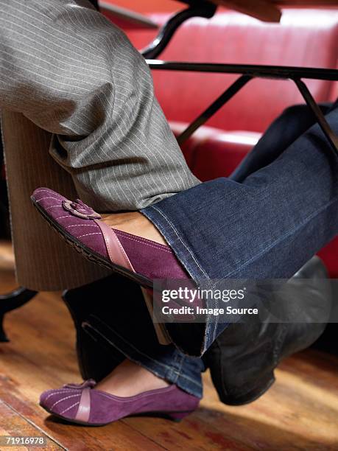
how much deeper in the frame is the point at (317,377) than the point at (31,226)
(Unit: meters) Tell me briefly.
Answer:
Estimated 0.22 metres.
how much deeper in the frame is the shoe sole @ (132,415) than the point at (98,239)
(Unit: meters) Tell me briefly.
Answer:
Estimated 0.26 metres.
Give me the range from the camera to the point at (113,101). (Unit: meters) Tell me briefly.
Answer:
Depth: 1.15 metres.
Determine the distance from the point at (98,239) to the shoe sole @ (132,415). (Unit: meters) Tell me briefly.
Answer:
My estimate is 0.38 metres.
